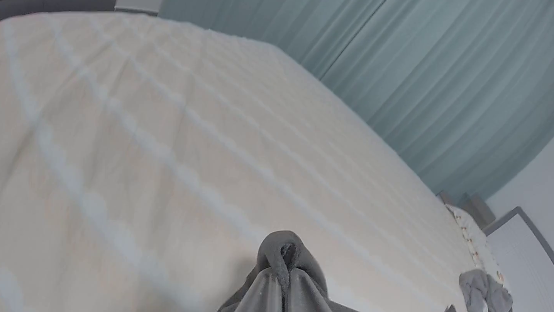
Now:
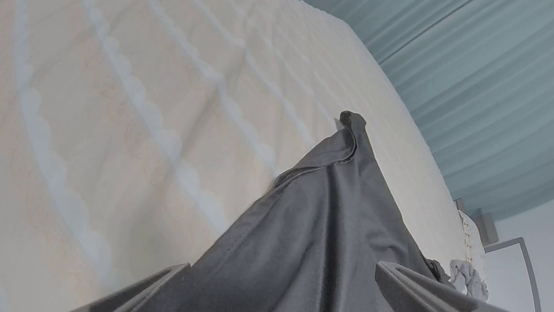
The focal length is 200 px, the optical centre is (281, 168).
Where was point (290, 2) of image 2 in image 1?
[186, 28]
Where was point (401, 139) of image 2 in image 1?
[360, 159]
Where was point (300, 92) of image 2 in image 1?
[134, 158]
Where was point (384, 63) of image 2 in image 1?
[327, 75]
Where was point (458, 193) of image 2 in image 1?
[440, 186]
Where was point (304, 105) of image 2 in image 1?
[138, 181]
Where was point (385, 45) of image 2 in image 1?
[323, 56]
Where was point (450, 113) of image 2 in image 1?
[409, 108]
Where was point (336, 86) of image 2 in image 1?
[234, 120]
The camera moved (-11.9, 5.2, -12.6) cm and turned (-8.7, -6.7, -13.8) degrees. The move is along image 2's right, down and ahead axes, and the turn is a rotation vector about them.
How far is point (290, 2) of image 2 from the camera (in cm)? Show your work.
In image 1: (186, 28)
Lens distortion: too large to triangulate
Depth ≈ 48.1 cm
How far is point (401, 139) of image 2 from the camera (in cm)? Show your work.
In image 1: (360, 159)
Lens distortion: too large to triangulate
Depth ≈ 56.1 cm
